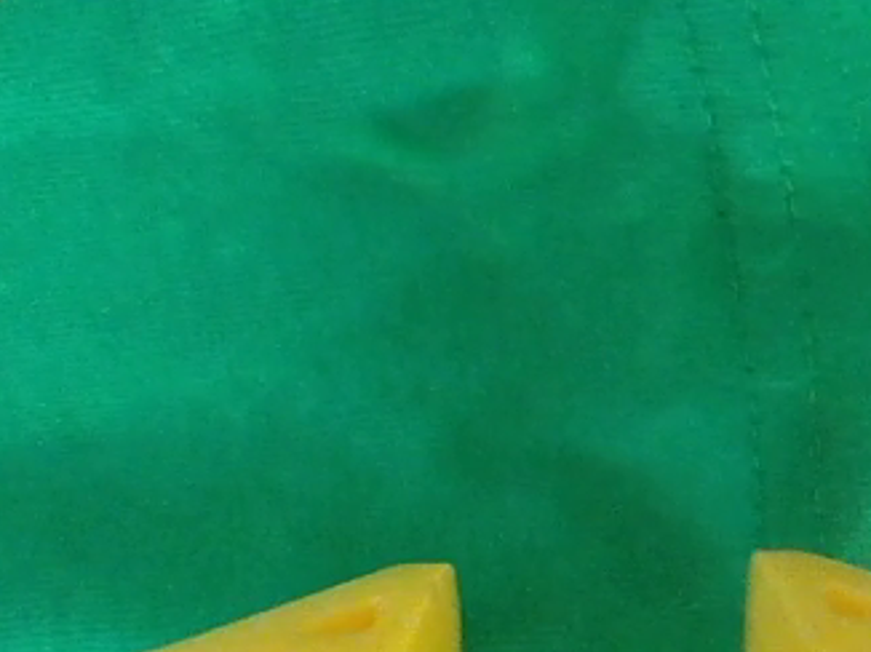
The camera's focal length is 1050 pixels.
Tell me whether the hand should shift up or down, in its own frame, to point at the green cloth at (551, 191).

Up

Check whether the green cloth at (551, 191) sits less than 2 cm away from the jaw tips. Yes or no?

No

